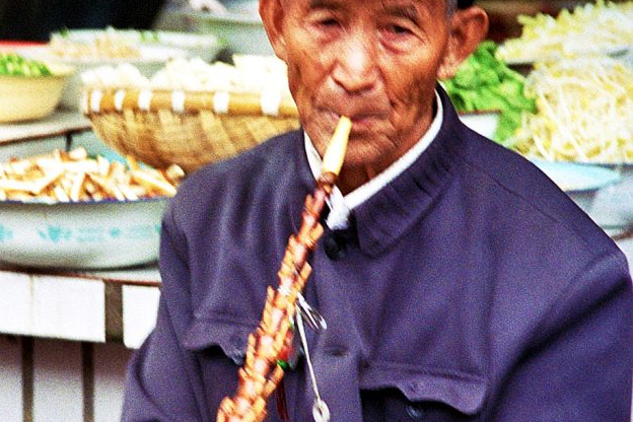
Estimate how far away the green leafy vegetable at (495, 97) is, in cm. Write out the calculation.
Edge pixels: (459, 67), (521, 126)
True size: about 21.6 cm
Size in the image = sqrt((521 - 459)^2 + (126 - 67)^2) = 86 px
Focal length: about 3080 px
Distance = focal length * true size / size in the image = 3080 * 21.6 / 86 = 773.6 cm
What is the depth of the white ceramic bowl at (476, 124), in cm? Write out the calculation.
Edge pixels: (460, 119), (498, 119)
True size: about 9.2 cm
Size in the image = 498 - 460 = 38 px
Distance = focal length * true size / size in the image = 3080 * 9.2 / 38 = 745.7 cm
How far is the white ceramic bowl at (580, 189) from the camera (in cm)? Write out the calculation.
Edge pixels: (532, 159), (590, 210)
True size: about 17.1 cm
Size in the image = sqrt((590 - 532)^2 + (210 - 159)^2) = 77 px
Distance = focal length * true size / size in the image = 3080 * 17.1 / 77 = 684.0 cm
